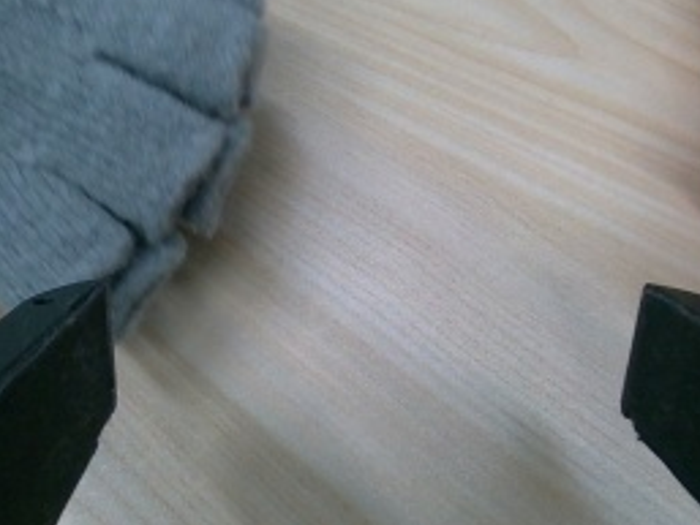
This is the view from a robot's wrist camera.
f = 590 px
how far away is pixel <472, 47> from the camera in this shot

Depth: 16.9 centimetres.

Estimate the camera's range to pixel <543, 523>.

That's 11.2 centimetres.

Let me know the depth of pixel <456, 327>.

Close to 13.0 centimetres.

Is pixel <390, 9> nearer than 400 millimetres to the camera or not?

yes

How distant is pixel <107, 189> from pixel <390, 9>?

About 11.3 centimetres, straight-line.

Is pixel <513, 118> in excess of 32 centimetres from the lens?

no

